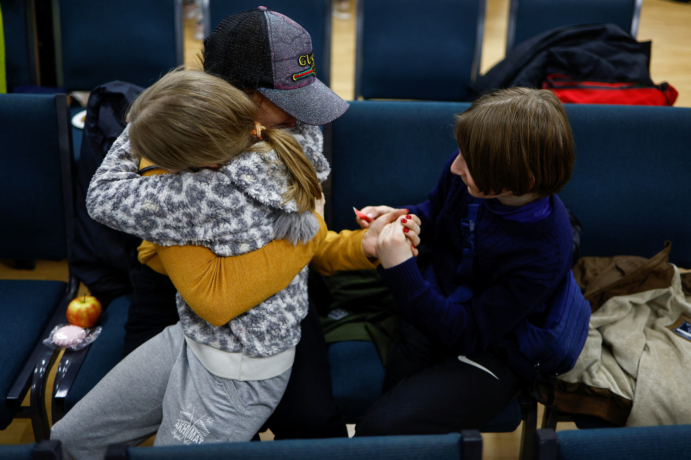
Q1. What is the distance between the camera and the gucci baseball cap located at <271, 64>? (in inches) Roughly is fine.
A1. 43 inches

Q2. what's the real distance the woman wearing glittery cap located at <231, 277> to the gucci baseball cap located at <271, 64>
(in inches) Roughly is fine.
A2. 13 inches

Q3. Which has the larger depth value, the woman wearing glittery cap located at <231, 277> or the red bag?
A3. the red bag

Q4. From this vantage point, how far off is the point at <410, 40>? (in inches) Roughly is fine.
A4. 85 inches

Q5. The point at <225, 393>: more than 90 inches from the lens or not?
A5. no

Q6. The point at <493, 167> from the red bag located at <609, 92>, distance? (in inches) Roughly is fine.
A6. 36 inches

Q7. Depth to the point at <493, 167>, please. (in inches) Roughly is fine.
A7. 43 inches

